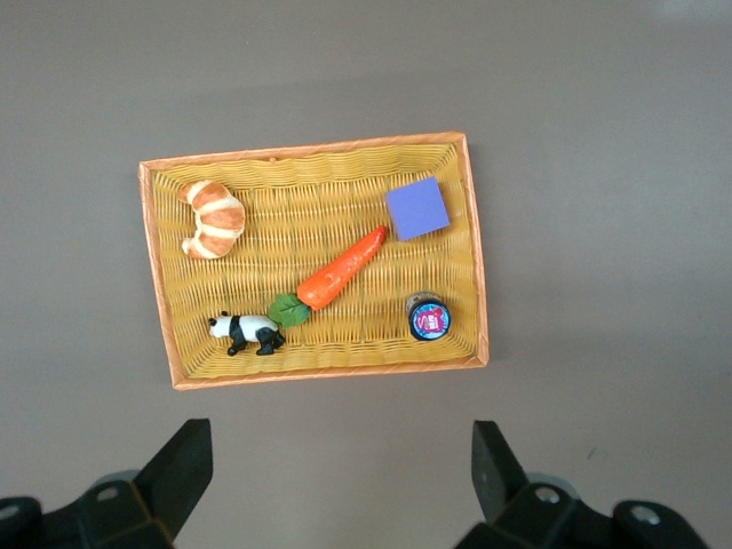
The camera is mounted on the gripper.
(1) Cropping away the half of the image with the golden-brown croissant @ (217, 208), which half would be kept, right or left?
Solution: right
(2) If a divider is placed between the purple block @ (415, 205) and the golden-brown croissant @ (217, 208), on which side of it in the image does the purple block @ (415, 205) end up, right or left?
Solution: right
(3) If the items were listed from top to bottom as they appear in the image, would the golden-brown croissant @ (217, 208) come before the orange carrot toy @ (291, 309)?
Solution: yes
